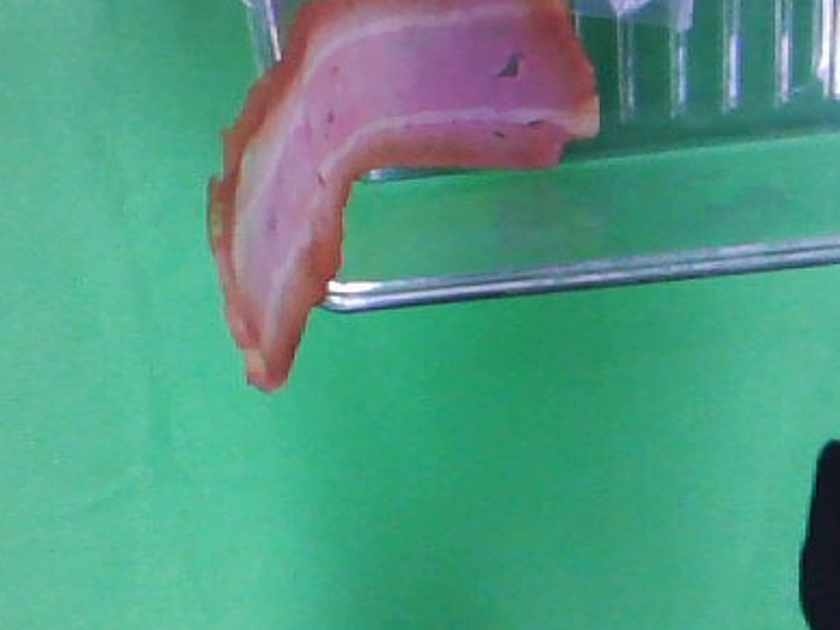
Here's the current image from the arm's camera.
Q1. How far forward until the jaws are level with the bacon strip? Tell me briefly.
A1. 0.12 metres forward.

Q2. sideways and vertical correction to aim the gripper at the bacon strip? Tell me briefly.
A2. Move the gripper 0.02 metres right and 0.03 metres up.

